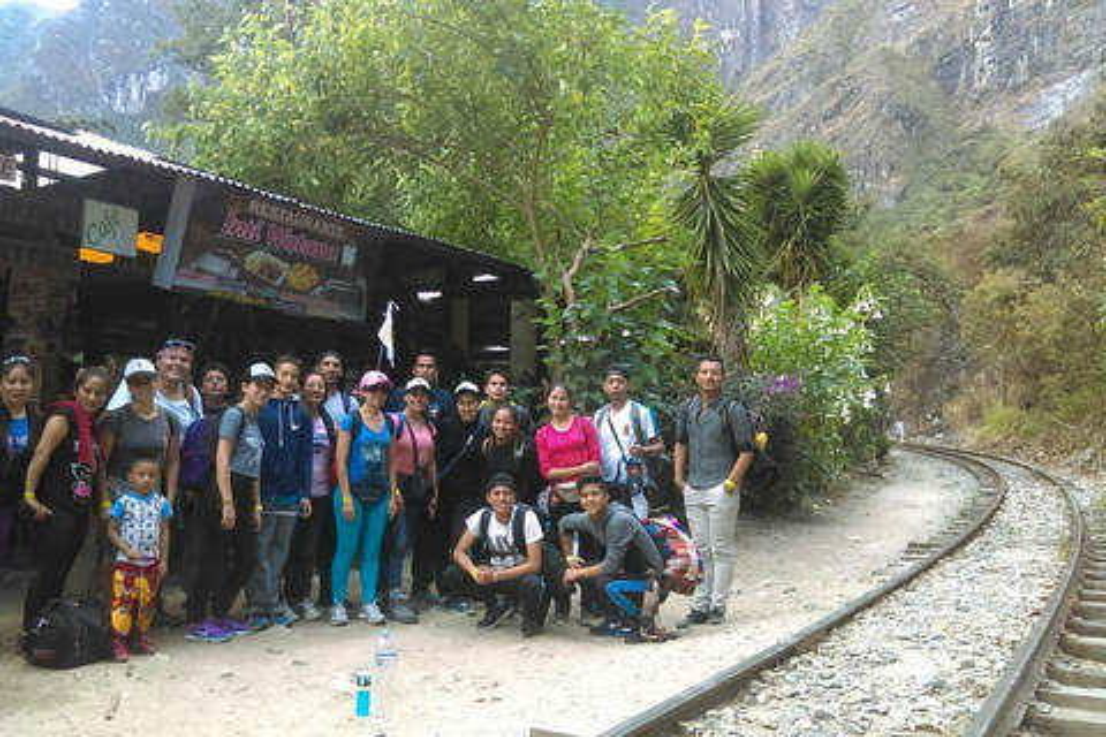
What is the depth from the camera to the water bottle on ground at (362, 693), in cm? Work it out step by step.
Opposite edges: (364, 668), (363, 718)
Physical size across the line of sight ≈ 23.5 cm
Size in the image = sqrt((364 - 363)^2 + (718 - 668)^2) = 50 px
Focal length ≈ 890 px
Distance from the camera = focal length * physical size / size in the image = 890 * 23.5 / 50 = 418.3 cm
